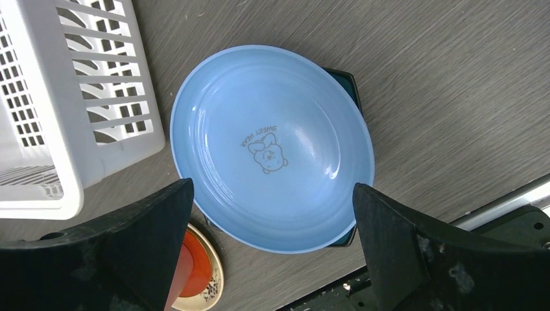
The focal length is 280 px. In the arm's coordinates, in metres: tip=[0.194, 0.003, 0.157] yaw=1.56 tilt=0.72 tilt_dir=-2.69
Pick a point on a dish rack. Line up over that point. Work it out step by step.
Dish rack: pixel (81, 127)
Where the gripper would land: (319, 146)
Gap right in the image: about -0.169 m
Gap up in the image: about 0.020 m
Image right, in the arm's axes = (cos(yaw), sin(yaw)) = (cos(1.56), sin(1.56)) = (0.011, 1.000)
Image up, in the arm's axes = (-sin(yaw), cos(yaw)) = (-1.000, 0.011)
Move = gap right * image right + gap up * image up = -0.169 * (0.011, 1.000) + 0.020 * (-1.000, 0.011) = (-0.022, -0.169) m
New position = tip + move = (0.194, 0.003) + (-0.022, -0.169) = (0.172, -0.166) m
Distance to move = sqrt((-0.022)^2 + (-0.169)^2) = 0.170 m
Already lined up (within 0.02 m)? 0.170 >= 0.02, so no
